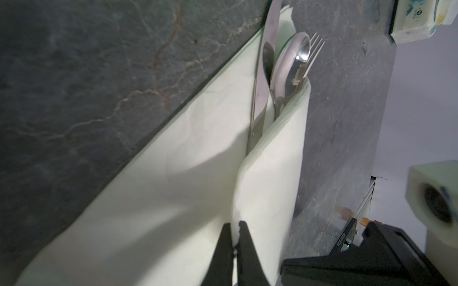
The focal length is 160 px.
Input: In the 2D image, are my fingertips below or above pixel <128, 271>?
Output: above
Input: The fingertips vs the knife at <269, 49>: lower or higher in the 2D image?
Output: lower
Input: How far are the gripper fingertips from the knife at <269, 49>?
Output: ~4.4 inches
